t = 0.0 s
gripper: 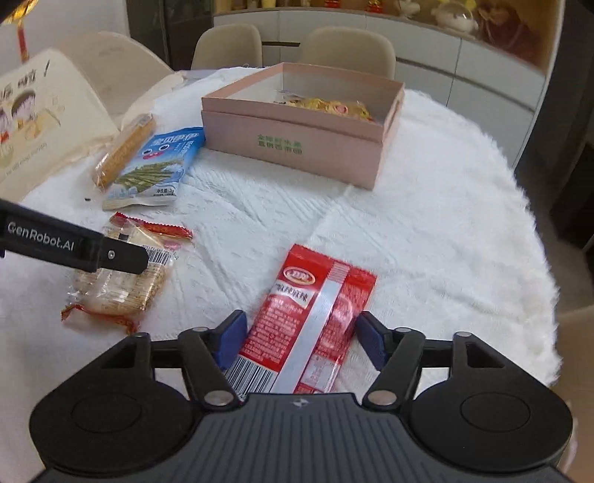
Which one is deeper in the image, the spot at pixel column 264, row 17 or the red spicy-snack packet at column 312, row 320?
The spot at pixel column 264, row 17

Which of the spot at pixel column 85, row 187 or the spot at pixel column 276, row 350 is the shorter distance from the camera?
The spot at pixel column 276, row 350

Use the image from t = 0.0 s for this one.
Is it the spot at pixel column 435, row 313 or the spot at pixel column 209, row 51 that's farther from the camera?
The spot at pixel column 209, row 51

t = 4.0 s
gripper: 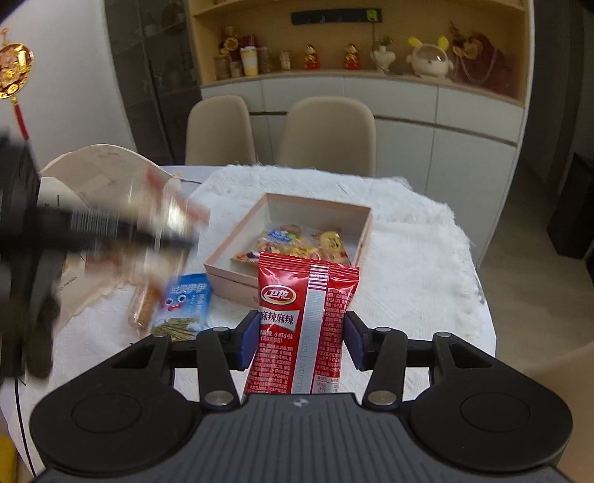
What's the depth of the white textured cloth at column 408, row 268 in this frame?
41.7 cm

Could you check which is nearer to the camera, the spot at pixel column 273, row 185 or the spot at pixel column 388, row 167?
The spot at pixel column 273, row 185

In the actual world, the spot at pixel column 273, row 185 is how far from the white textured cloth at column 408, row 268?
37.6 cm

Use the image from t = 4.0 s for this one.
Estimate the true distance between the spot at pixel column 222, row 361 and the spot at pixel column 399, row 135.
126.5 cm

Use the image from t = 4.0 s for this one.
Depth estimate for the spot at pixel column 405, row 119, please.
104.8 cm

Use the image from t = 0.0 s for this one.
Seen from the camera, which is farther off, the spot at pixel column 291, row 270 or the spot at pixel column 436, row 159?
The spot at pixel column 436, row 159

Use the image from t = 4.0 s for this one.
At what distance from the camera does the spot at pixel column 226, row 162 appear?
133.5 cm

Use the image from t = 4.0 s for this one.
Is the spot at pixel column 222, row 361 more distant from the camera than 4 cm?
Yes

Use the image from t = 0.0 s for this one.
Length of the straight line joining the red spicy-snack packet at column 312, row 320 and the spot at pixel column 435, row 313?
8.6 cm

